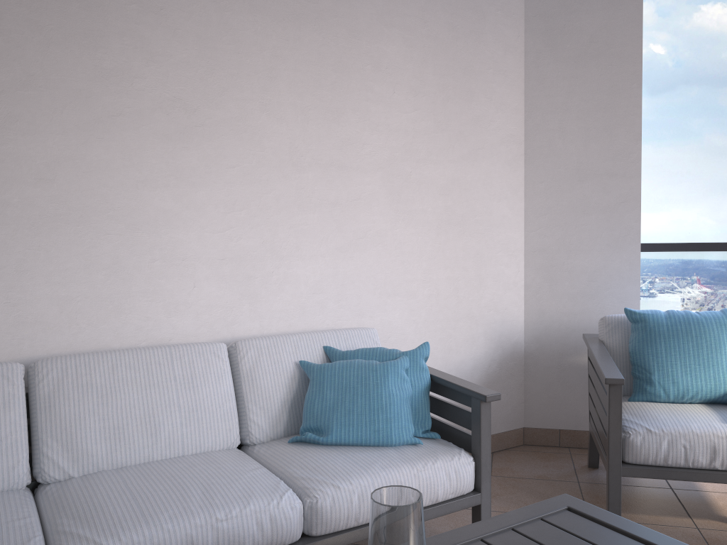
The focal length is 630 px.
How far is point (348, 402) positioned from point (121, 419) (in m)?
0.76

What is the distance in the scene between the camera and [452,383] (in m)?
2.31

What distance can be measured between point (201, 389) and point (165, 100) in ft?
3.58

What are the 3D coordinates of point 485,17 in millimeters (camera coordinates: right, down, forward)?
(625, -1302, 3211)

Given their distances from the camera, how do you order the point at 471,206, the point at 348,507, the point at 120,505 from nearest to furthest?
1. the point at 120,505
2. the point at 348,507
3. the point at 471,206

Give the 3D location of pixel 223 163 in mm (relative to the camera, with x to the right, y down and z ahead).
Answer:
(-559, -435, 2511)

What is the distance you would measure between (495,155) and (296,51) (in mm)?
1194

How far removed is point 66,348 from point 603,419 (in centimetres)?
210

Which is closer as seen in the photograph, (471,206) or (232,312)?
(232,312)

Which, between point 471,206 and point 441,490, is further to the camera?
point 471,206

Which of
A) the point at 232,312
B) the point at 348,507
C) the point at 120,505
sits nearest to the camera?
the point at 120,505

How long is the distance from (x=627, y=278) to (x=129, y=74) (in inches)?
101

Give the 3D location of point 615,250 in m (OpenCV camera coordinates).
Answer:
(1.32, -0.11, 3.31)

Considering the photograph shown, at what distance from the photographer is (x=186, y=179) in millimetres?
2435

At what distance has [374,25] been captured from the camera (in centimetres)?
286

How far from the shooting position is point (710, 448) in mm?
2379

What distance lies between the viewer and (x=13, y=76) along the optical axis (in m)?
2.12

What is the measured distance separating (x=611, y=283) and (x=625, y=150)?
0.70m

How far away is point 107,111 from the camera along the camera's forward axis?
7.47 feet

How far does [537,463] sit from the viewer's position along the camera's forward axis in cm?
318

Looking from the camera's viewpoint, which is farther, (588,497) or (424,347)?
(588,497)

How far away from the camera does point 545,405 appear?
11.3 ft

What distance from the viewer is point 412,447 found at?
2197mm
